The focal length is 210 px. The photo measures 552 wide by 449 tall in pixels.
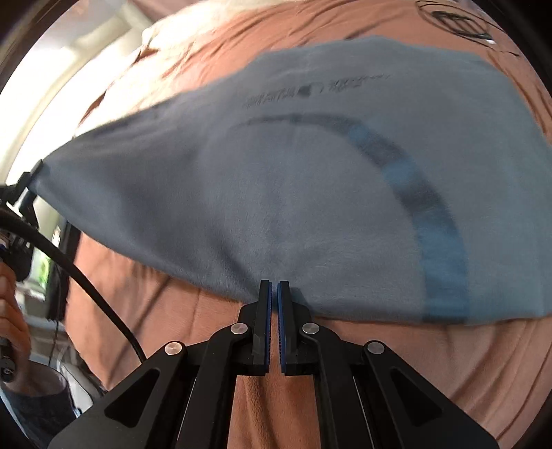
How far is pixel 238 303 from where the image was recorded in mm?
142

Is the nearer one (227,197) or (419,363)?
(419,363)

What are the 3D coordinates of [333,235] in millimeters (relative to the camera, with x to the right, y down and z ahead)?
(38, 2, 130)

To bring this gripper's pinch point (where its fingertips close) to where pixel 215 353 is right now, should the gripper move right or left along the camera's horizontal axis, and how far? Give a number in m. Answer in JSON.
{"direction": "left", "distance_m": 0.021}

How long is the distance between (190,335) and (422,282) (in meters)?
0.16

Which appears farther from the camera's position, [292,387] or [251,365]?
[292,387]

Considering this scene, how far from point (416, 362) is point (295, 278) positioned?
0.314 ft

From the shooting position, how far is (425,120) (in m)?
0.12

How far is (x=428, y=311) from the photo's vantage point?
0.307ft

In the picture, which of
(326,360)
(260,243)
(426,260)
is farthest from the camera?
(260,243)

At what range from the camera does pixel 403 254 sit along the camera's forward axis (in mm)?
109

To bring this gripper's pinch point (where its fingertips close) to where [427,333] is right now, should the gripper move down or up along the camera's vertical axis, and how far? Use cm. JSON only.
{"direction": "down", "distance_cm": 2.5}

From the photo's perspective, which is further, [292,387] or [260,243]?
[260,243]

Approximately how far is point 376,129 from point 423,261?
0.345 feet

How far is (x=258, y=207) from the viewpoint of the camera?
156 mm

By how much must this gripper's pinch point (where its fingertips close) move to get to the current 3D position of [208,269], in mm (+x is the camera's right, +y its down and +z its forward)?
(-46, -9, 21)

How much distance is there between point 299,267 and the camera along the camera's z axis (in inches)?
5.17

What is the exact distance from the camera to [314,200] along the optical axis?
0.14 m

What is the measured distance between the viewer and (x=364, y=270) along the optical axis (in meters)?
0.12

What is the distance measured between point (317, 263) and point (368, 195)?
55 mm

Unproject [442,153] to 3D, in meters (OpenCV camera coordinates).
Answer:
(0.123, -0.056, 0.109)

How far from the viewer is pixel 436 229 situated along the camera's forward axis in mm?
103

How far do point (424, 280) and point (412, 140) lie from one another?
0.333 feet

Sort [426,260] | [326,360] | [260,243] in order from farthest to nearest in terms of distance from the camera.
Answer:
1. [260,243]
2. [426,260]
3. [326,360]

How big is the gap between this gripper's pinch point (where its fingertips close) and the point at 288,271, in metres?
0.02

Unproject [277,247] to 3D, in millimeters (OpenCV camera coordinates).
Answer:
(4, 10, 141)

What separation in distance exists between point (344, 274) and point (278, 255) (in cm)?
4.4
